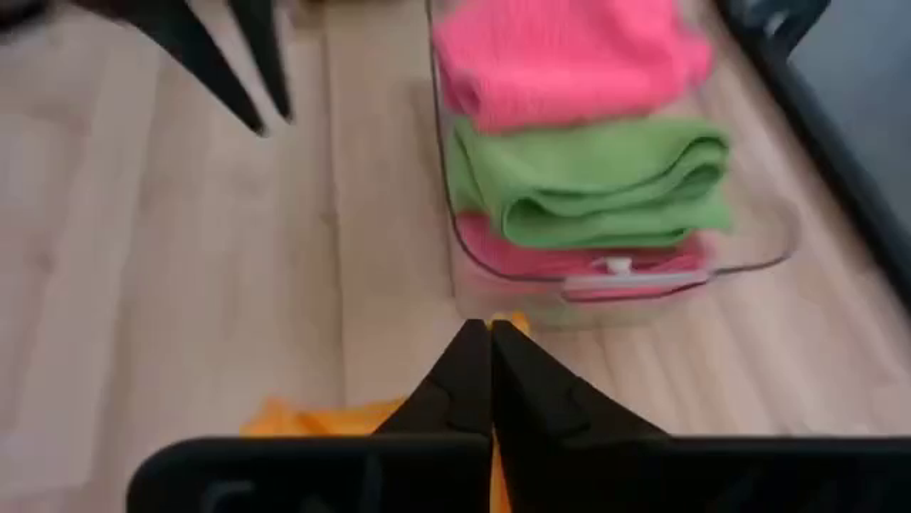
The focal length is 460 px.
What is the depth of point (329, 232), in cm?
32.4
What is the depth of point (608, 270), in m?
0.241
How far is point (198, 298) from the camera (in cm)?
29.6
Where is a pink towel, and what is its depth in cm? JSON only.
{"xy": [551, 61], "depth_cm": 26.8}
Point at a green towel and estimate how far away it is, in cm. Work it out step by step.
Pixel: (605, 184)
Opposite edges: (449, 183), (719, 183)
Apparent span = 719 - 449 = 270 px
Physical span ~ 14.9 cm
Depth = focal length * physical span / apparent span = 460 * 14.9 / 270 = 25.4 cm
